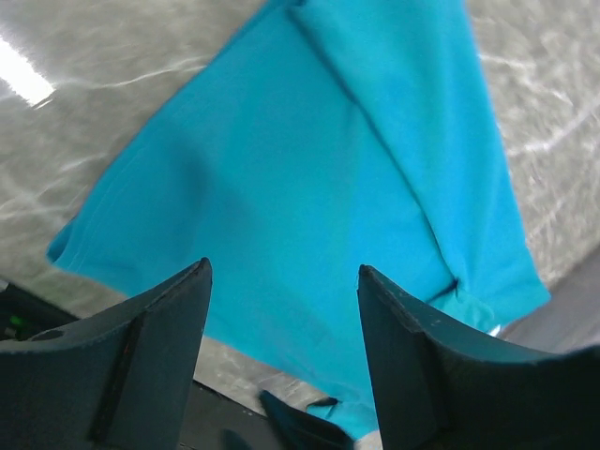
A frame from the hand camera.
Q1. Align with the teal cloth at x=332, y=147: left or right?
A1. right

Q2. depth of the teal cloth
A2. 28.2 cm

